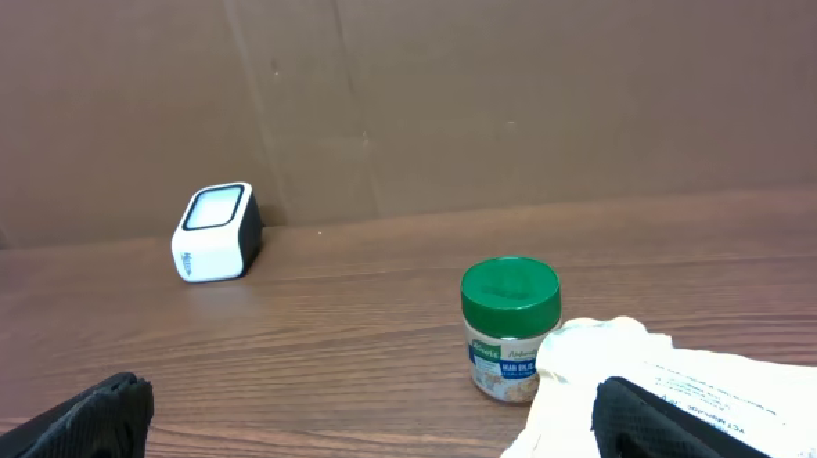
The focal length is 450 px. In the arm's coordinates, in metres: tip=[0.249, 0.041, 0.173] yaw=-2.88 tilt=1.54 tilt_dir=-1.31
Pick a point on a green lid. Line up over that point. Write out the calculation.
Green lid: at (510, 284)
Going straight down, the gripper lands: below the image
Error right in the image ~ 0.069 m
Error up in the image ~ 0.189 m
Image right, in the arm's axes = (cos(yaw), sin(yaw)) = (cos(-2.88), sin(-2.88)) = (-0.966, -0.259)
Image up, in the arm's axes = (-sin(yaw), cos(yaw)) = (0.259, -0.966)
Move = error right * image right + error up * image up = 0.069 * (-0.966, -0.259) + 0.189 * (0.259, -0.966) = (-0.018, -0.200) m
Target = tip + move = (0.249, 0.041) + (-0.018, -0.200) = (0.231, -0.159) m
Distance to move = sqrt((-0.018)**2 + (-0.200)**2) = 0.201 m
Lined up before moving (within 0.02 m)? 0.201 >= 0.02, so no
